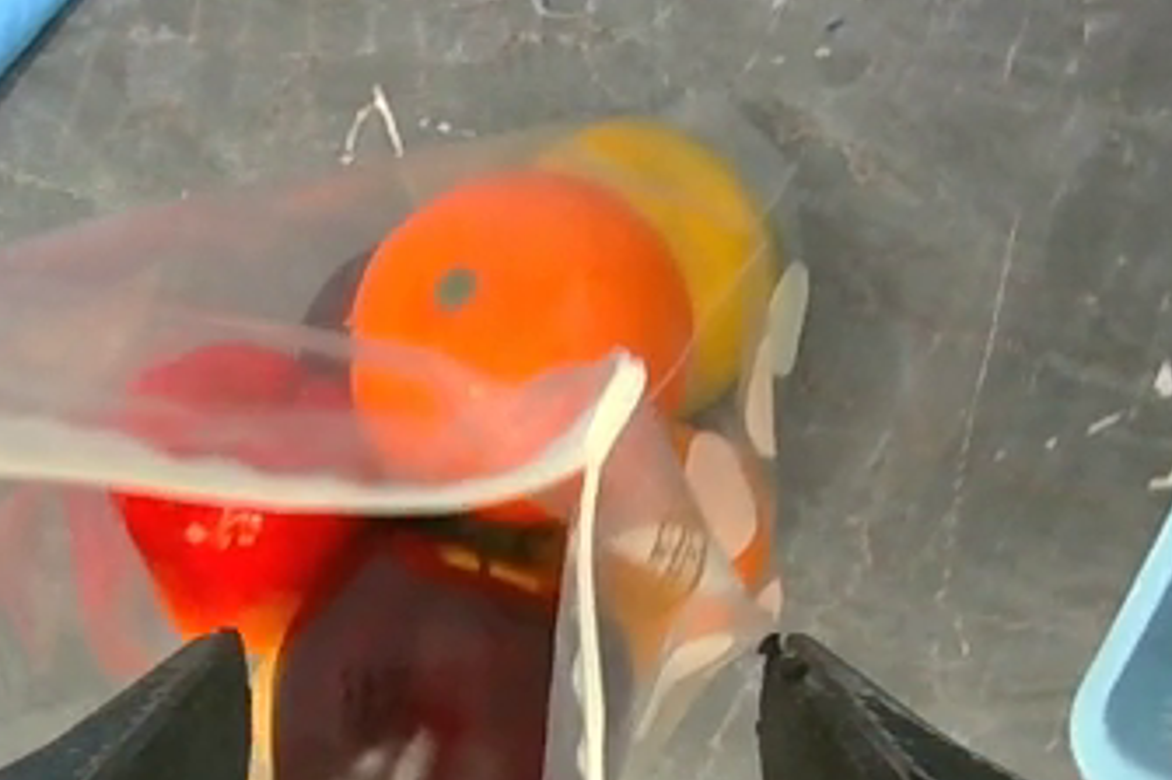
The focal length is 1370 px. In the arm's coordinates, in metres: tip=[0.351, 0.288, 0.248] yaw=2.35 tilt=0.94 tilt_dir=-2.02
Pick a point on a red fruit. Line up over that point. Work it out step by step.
Red fruit: at (421, 659)
Spot straight below the gripper: (881, 541)
Gap right in the image ≈ -0.066 m
Gap up in the image ≈ -0.018 m
Image right, in the arm's axes = (cos(yaw), sin(yaw)) = (cos(2.35), sin(2.35)) = (-0.703, 0.711)
Image up, in the arm's axes = (-sin(yaw), cos(yaw)) = (-0.711, -0.703)
Move = gap right × image right + gap up × image up = -0.066 × (-0.703, 0.711) + (-0.018) × (-0.711, -0.703) = (0.059, -0.034) m
Goal = tip + move = (0.351, 0.288) + (0.059, -0.034) = (0.410, 0.254) m
Length of the move = √(0.059² + (-0.034)²) = 0.068 m
Lined up before moving (within 0.02 m)? 0.068 ≥ 0.02, so no
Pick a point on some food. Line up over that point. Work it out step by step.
Food: at (715, 232)
Spot straight below the gripper: (881, 541)
Gap right in the image ≈ -0.023 m
Gap up in the image ≈ 0.072 m
Image right, in the arm's axes = (cos(yaw), sin(yaw)) = (cos(2.35), sin(2.35)) = (-0.703, 0.711)
Image up, in the arm's axes = (-sin(yaw), cos(yaw)) = (-0.711, -0.703)
Move = gap right × image right + gap up × image up = -0.023 × (-0.703, 0.711) + 0.072 × (-0.711, -0.703) = (-0.035, -0.067) m
Goal = tip + move = (0.351, 0.288) + (-0.035, -0.067) = (0.316, 0.221) m
Length of the move = √((-0.035)² + (-0.067)²) = 0.076 m
Lined up before moving (within 0.02 m)? 0.076 ≥ 0.02, so no
